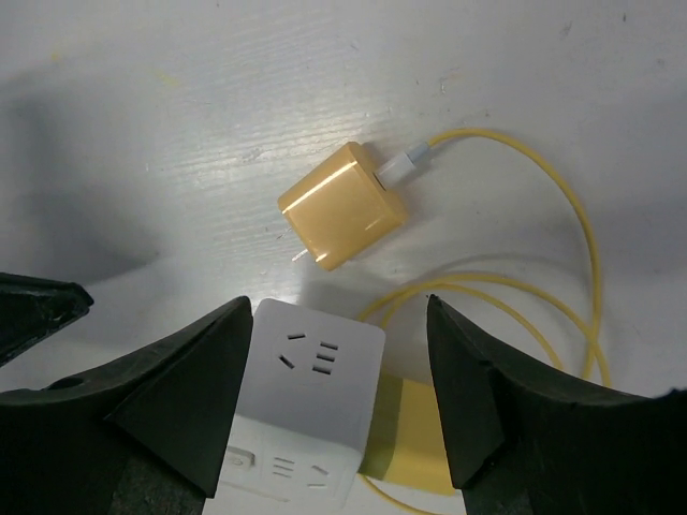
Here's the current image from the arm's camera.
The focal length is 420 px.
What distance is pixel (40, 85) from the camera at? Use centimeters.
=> Around 23.4 centimeters.
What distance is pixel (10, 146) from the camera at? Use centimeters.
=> Around 25.0 centimeters.
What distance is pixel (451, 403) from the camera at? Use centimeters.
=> Around 11.0 centimeters.
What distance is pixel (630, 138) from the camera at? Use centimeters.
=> Around 16.9 centimeters.
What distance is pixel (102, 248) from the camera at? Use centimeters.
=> Around 25.2 centimeters.
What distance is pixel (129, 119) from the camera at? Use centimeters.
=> Around 22.5 centimeters.
